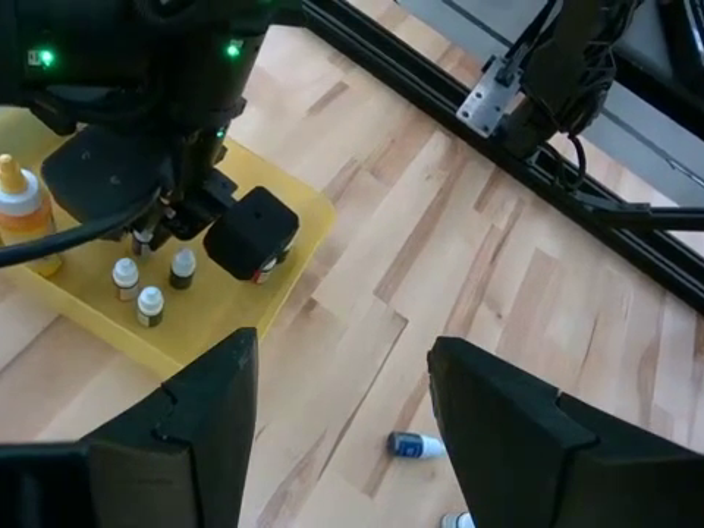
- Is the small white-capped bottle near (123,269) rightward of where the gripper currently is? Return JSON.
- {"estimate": false}
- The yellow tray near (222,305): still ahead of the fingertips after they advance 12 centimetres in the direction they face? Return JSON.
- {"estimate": true}
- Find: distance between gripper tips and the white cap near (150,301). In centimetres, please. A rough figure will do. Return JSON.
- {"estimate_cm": 26}
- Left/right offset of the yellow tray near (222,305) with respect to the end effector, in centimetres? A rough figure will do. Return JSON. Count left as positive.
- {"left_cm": 8}
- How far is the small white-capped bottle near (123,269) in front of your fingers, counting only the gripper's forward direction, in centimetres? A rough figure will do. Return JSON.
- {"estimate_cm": 22}
